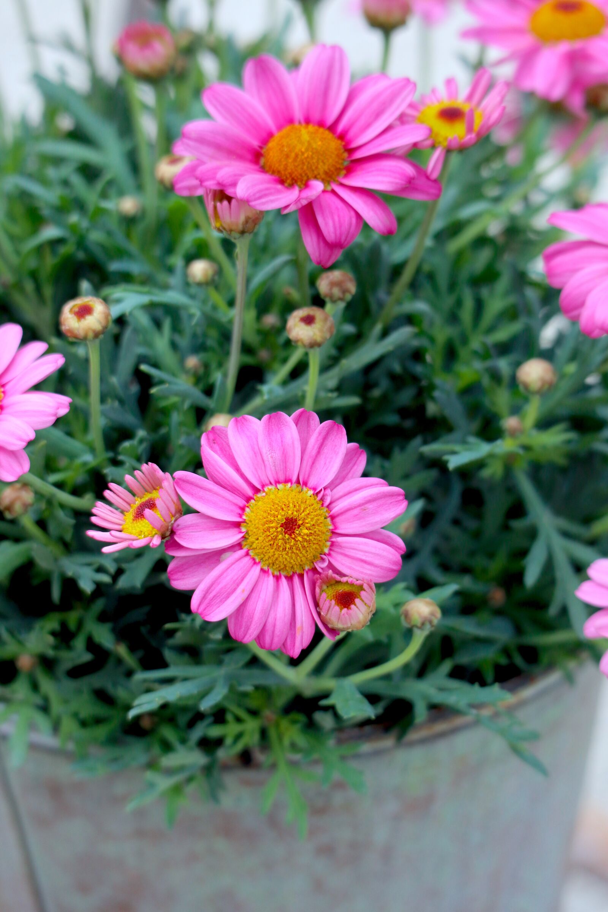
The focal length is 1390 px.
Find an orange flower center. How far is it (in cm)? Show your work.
Pixel: (304, 155)
Opposite edges: (262, 154), (345, 156)
Apparent size = √((345 − 262)² + (156 − 154)²) = 83 px
Actual size ≈ 1.8 cm
Depth = focal length × actual size ÷ apparent size = 1390 × 1.8 ÷ 83 = 30.1 cm
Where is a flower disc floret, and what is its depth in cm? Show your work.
Pixel: (286, 529)
Opposite edges: (272, 487), (302, 573)
Apparent size = √((302 − 272)² + (573 − 487)²) = 91 px
Actual size ≈ 1.8 cm
Depth = focal length × actual size ÷ apparent size = 1390 × 1.8 ÷ 91 = 27.5 cm
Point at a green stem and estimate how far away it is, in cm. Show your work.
Pixel: (238, 318)
Opposite edges: (229, 411), (245, 235)
Apparent size = √((245 − 229)² + (411 − 235)²) = 177 px
Actual size ≈ 3.8 cm
Depth = focal length × actual size ÷ apparent size = 1390 × 3.8 ÷ 177 = 29.8 cm
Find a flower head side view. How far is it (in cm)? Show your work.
Pixel: (309, 147)
Opposite edges: (183, 129), (440, 187)
Apparent size = √((440 − 183)² + (187 − 129)²) = 263 px
Actual size ≈ 5.7 cm
Depth = focal length × actual size ÷ apparent size = 1390 × 5.7 ÷ 263 = 30.1 cm
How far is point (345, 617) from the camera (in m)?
0.257
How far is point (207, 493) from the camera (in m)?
0.266
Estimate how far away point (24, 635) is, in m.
0.336
